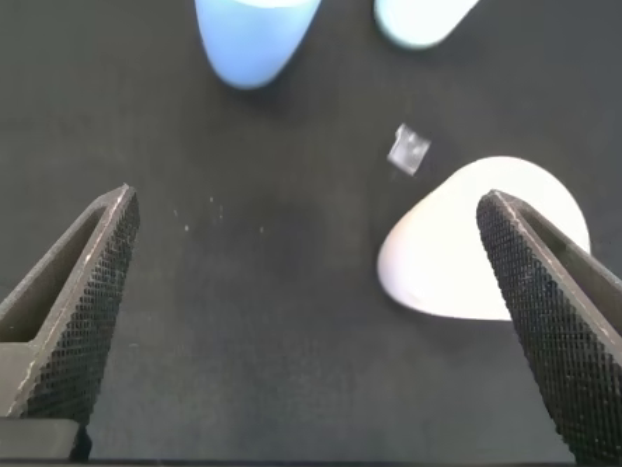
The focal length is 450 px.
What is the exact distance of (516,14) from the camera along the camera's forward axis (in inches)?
15.18

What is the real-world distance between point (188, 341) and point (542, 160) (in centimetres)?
28.9

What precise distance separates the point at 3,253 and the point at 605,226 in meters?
0.417

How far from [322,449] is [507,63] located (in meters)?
0.318

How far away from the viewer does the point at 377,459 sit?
0.930 ft

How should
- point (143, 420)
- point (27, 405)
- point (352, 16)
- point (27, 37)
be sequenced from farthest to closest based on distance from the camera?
point (352, 16)
point (27, 37)
point (143, 420)
point (27, 405)

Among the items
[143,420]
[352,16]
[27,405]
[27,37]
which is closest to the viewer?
[27,405]

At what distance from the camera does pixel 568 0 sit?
40.3 cm

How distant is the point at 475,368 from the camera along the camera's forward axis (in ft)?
1.017

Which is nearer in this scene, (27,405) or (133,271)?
(27,405)

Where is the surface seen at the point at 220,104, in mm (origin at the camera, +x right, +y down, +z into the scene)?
(-64, -90, 310)

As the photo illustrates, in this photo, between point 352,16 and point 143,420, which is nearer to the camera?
point 143,420

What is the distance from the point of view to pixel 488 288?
0.235 meters

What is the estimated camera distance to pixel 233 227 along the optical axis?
0.294 meters

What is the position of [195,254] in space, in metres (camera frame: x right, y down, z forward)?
(-0.074, 0.013, 0.284)

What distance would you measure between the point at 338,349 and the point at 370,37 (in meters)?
0.232

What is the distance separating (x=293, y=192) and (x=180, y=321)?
0.112 metres

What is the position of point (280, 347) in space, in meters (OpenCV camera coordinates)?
(-0.020, 0.071, 0.284)

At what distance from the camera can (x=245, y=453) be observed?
10.48 inches

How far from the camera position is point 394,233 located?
27.2cm

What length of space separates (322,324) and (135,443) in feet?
0.433

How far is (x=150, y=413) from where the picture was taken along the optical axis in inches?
10.19

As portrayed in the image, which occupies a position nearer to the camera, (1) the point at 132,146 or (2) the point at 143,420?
(2) the point at 143,420
